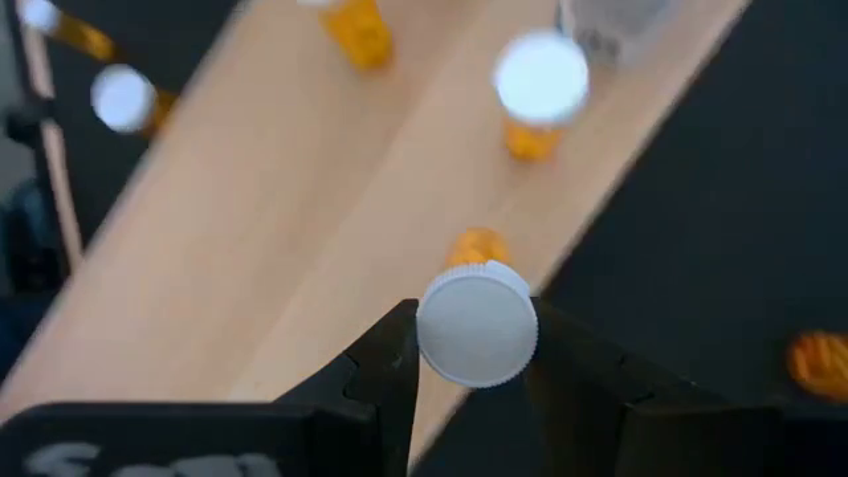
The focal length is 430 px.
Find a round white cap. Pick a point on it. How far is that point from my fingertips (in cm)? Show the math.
Where the fingertips would meet: at (467, 312), depth ≈ 10.9 cm
Round white cap: at (122, 88), depth ≈ 31.9 cm
Ahead = object depth − fingertip depth = 31.9 − 10.9 = 21.0 cm
Right of the fingertips ≈ -23.9 cm
Down from the fingertips ≈ -13.3 cm
Total distance = √(ahead² + right² + down²) = √(21.0² + (-23.9)² + (-13.3)²) = 34.5 cm
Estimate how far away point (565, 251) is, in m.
0.18
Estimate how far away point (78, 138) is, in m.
0.40
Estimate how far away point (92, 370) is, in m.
0.22
